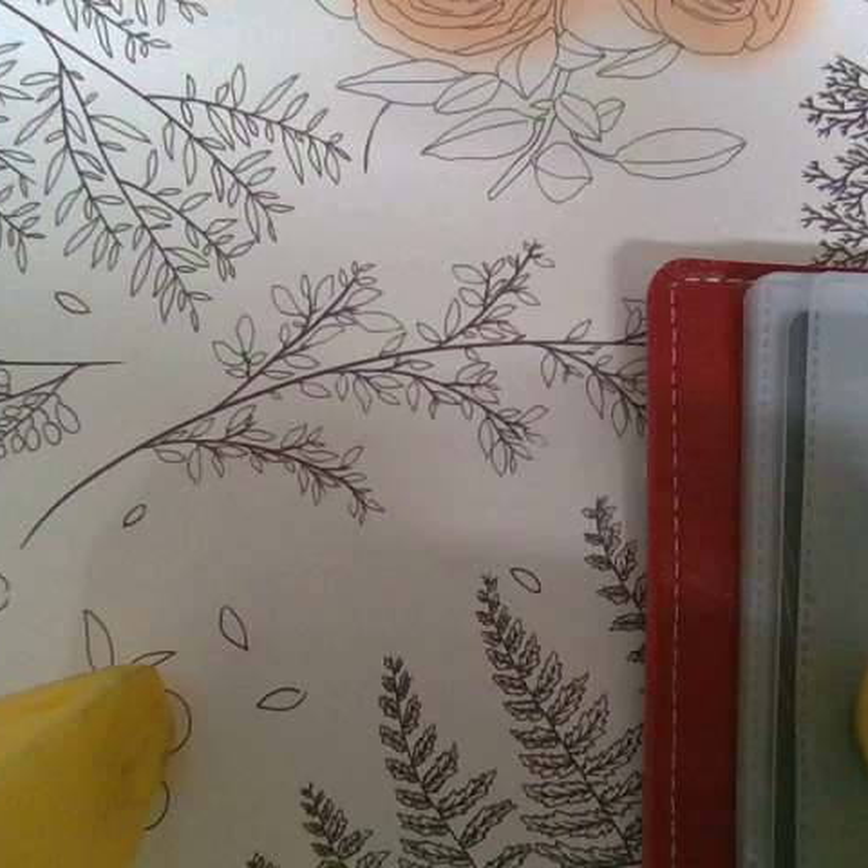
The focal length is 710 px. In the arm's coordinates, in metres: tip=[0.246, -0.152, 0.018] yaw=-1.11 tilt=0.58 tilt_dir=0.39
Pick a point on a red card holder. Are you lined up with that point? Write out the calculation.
Red card holder: at (697, 579)
Where the gripper would land: (513, 680)
Error right in the image ≈ 0.026 m
Error up in the image ≈ 0.014 m
Image right, in the arm's axes = (cos(yaw), sin(yaw)) = (cos(-1.11), sin(-1.11)) = (0.445, -0.896)
Image up, in the arm's axes = (-sin(yaw), cos(yaw)) = (0.896, 0.445)
Move = error right * image right + error up * image up = 0.026 * (0.445, -0.896) + 0.014 * (0.896, 0.445) = (0.024, -0.017) m
Target = tip + move = (0.246, -0.152) + (0.024, -0.017) = (0.270, -0.169) m
Distance to move = sqrt(0.024^2 + (-0.017)^2) = 0.029 m
Lined up (within 0.02 m)? 0.029 >= 0.02, so no
